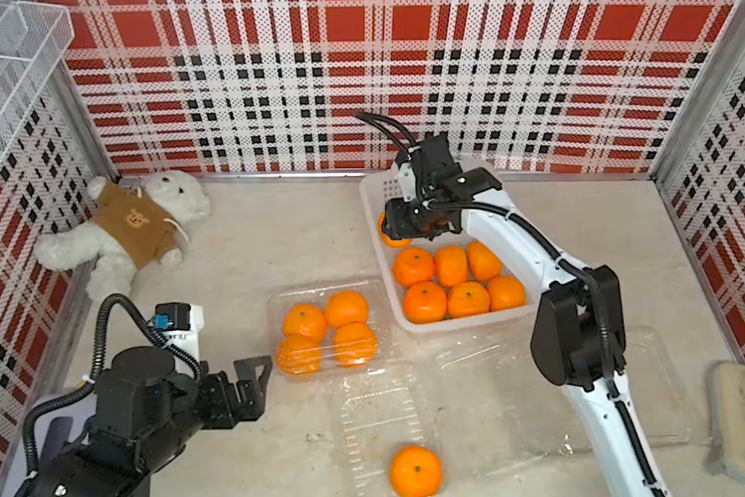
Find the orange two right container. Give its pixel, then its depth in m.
(424, 302), 0.975 m
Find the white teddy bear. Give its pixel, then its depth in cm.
(129, 227), 105.2 cm
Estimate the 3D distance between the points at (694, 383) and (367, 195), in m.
0.627
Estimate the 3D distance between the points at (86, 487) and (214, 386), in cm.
16.5
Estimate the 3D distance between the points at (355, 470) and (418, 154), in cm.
47.1
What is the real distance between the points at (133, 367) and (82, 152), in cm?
78.2
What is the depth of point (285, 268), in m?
1.092
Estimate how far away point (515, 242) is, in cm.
70.5
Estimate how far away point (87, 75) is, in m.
1.079
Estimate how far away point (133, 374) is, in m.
0.521
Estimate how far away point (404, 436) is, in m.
0.884
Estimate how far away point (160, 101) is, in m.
1.132
